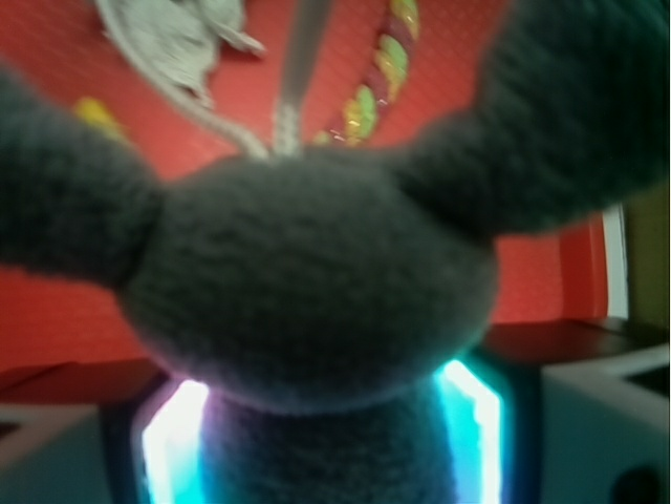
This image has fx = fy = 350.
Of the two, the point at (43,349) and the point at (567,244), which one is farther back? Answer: The point at (567,244).
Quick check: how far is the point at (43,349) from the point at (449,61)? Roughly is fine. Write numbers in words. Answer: Ten inches.
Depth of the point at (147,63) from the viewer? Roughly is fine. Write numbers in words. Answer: Six inches.
